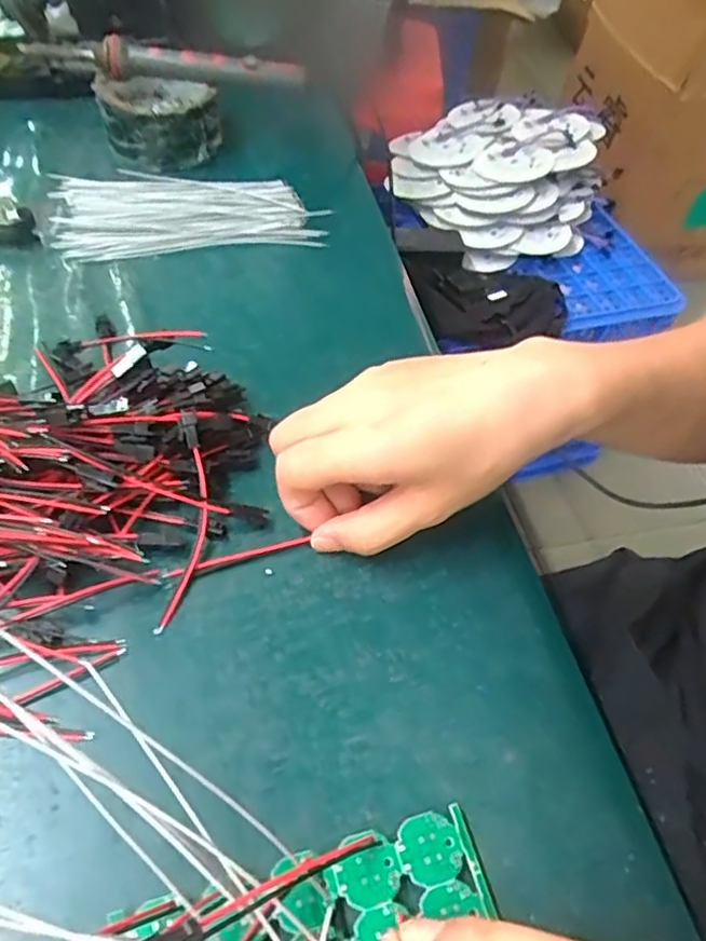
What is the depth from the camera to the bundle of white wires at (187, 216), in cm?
46.6
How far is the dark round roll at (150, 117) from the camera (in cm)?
50.1
